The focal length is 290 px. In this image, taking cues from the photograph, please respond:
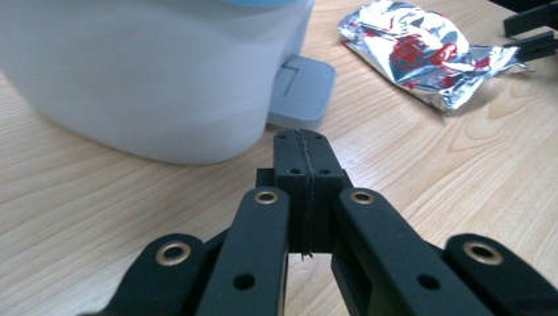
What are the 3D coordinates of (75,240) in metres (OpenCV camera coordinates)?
(-0.102, 0.041, 0.142)

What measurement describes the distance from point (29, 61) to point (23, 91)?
0.040 meters

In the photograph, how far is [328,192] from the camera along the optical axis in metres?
0.081

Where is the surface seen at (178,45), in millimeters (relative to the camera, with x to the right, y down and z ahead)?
(-39, -44, 111)

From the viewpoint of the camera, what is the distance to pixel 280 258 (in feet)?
0.179

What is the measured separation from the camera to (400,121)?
0.757 feet

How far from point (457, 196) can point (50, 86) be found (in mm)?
246

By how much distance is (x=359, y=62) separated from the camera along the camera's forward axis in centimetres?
27.9

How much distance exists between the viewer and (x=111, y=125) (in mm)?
154

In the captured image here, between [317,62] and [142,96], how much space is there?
138 mm

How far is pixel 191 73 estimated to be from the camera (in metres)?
0.123

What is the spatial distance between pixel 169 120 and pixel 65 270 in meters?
0.085

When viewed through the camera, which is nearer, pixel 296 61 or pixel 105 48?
pixel 105 48

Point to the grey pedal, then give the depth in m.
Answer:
[302, 91], 0.200 m

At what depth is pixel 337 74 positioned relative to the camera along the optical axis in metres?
0.261

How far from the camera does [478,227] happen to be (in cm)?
17.7

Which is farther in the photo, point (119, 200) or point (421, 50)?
point (421, 50)

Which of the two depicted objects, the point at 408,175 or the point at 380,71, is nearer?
the point at 408,175
